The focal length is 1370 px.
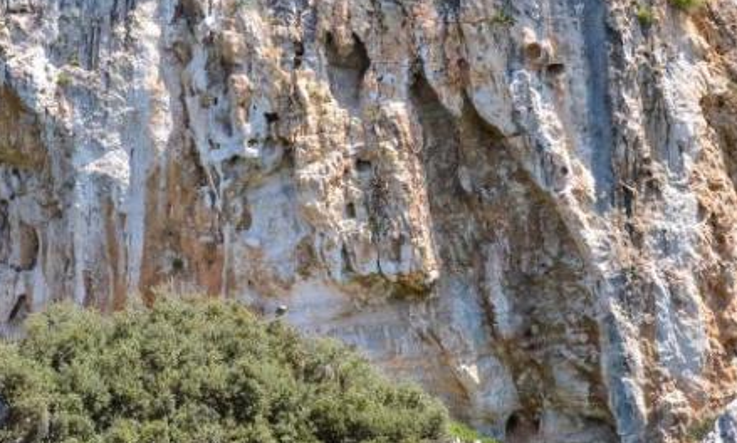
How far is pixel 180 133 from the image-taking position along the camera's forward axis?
151ft

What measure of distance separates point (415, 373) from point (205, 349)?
344 inches

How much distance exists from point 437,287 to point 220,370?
10.1 meters

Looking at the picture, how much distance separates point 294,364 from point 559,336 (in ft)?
33.9

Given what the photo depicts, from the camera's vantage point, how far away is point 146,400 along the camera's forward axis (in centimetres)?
3757

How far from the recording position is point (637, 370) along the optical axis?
146ft

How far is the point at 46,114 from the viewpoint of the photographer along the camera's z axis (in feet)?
150

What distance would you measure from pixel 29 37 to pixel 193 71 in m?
5.91

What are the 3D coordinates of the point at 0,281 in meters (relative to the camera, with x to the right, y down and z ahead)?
(-12.63, 2.05, 46.87)

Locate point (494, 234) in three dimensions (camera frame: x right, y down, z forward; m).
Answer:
(4.24, 0.41, 46.59)

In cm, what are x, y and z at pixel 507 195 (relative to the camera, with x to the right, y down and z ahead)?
(471, -89, 4668)

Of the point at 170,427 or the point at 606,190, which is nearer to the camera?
the point at 170,427

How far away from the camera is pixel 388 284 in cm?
4475

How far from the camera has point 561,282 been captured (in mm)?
45975

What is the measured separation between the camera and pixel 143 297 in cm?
4494

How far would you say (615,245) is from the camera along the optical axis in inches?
1783

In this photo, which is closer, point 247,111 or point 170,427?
point 170,427

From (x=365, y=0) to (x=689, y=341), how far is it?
1558 centimetres

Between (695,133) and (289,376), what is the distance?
1716 centimetres

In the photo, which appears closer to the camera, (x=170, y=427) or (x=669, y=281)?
(x=170, y=427)

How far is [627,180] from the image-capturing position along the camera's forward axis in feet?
151
